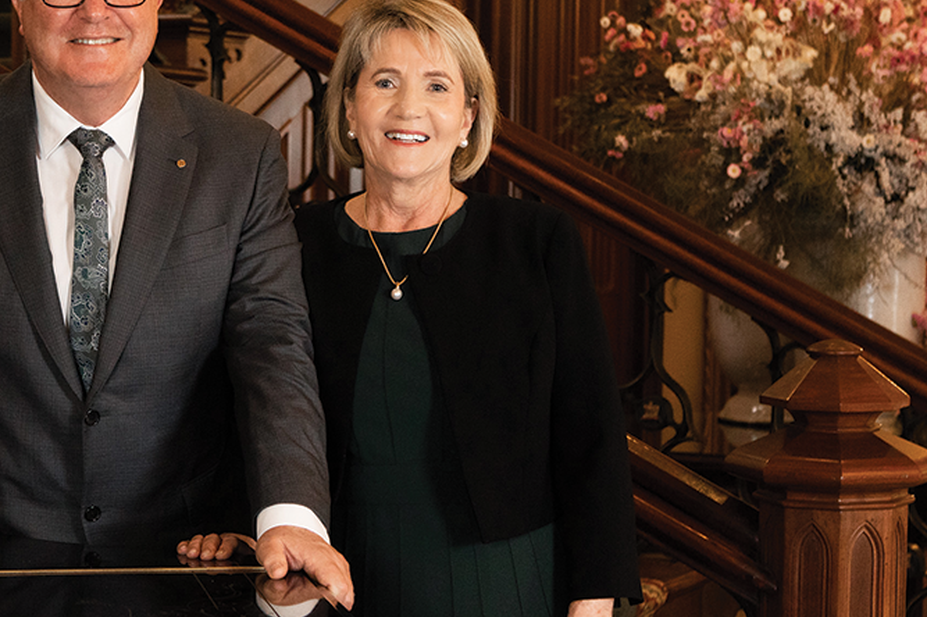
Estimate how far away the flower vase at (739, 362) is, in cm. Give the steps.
Endpoints: (715, 297), (735, 446)
Physical span ≈ 39.0 cm
Span in the image = sqrt((735 - 715)^2 + (446 - 297)^2) = 150 px
Focal length ≈ 1740 px
Depth = focal length * physical span / span in the image = 1740 * 39.0 / 150 = 452.4 cm
